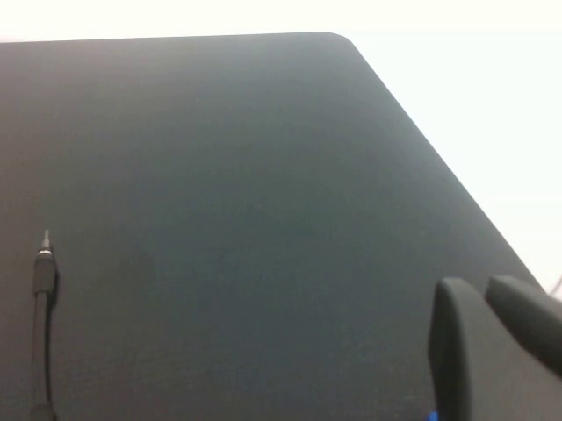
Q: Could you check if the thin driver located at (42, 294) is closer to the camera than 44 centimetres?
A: yes
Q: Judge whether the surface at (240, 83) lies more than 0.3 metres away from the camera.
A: yes
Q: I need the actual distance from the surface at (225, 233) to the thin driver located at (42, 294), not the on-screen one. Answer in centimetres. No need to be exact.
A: 11 centimetres
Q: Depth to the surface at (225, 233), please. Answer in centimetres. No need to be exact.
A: 35 centimetres
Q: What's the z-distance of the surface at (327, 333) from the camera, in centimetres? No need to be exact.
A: 30 centimetres
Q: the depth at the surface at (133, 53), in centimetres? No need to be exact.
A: 53 centimetres
